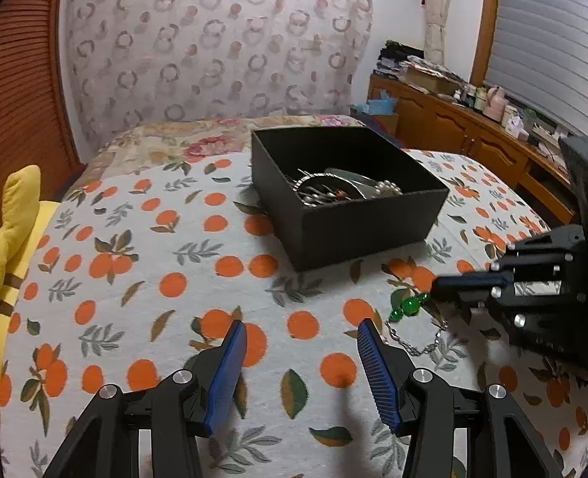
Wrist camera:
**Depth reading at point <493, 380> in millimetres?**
122 mm.

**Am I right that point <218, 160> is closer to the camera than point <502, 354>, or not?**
No.

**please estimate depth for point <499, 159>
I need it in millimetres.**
1056 mm.

